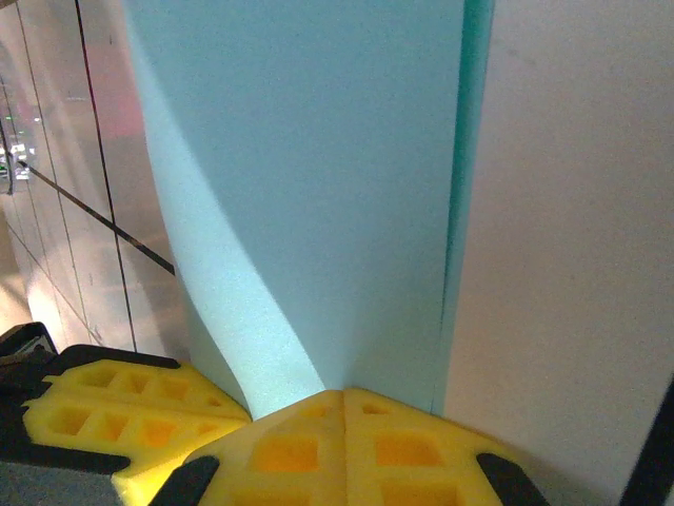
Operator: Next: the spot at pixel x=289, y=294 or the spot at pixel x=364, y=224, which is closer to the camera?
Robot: the spot at pixel x=364, y=224
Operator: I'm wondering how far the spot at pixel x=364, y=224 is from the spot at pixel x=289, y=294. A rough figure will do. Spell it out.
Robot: thirty millimetres
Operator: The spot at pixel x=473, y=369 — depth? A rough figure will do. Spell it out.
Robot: sixty-two millimetres
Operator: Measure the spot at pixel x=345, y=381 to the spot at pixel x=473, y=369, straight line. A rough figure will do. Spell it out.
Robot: thirty-three millimetres
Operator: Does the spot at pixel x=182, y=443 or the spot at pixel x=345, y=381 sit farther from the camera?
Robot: the spot at pixel x=182, y=443
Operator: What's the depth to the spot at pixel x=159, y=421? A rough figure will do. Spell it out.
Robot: one hundred seventeen millimetres
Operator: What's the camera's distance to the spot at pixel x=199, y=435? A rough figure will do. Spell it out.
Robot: one hundred seventeen millimetres
